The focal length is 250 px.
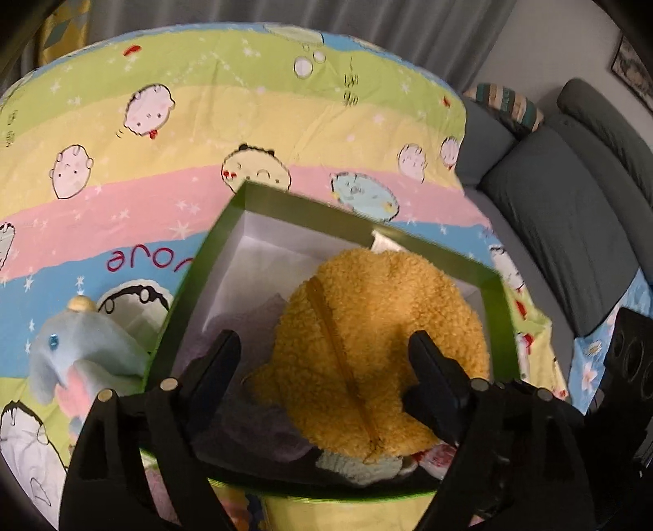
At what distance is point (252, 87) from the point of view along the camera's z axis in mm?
257

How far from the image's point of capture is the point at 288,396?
0.096 m

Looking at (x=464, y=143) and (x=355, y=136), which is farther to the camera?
(x=464, y=143)

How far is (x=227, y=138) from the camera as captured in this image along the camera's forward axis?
0.282 m

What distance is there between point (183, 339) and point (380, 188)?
32.2 centimetres

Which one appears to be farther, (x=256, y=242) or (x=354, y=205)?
(x=354, y=205)

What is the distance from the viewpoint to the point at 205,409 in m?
0.070

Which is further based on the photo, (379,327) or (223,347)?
(379,327)

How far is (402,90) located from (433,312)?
1.301ft

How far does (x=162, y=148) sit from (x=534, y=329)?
0.613 meters

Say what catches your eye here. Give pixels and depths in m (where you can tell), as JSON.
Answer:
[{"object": "green box", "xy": [196, 278], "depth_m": 0.137}, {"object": "fluffy yellow plush", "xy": [388, 326], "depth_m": 0.115}, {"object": "light blue elephant toy", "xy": [82, 351]}, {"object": "cartoon-print blanket", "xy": [244, 122], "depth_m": 0.281}, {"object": "purple cloth", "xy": [253, 413], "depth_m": 0.103}]

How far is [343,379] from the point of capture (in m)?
0.098

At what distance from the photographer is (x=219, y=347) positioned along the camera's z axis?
0.295ft

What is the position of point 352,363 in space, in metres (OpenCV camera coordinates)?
(0.011, 0.041, 0.102)

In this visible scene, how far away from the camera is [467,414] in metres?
0.060

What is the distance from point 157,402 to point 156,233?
201 mm

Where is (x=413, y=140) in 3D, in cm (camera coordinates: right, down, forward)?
(15.6, -23.0, 39.6)

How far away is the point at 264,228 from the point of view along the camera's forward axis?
217 millimetres
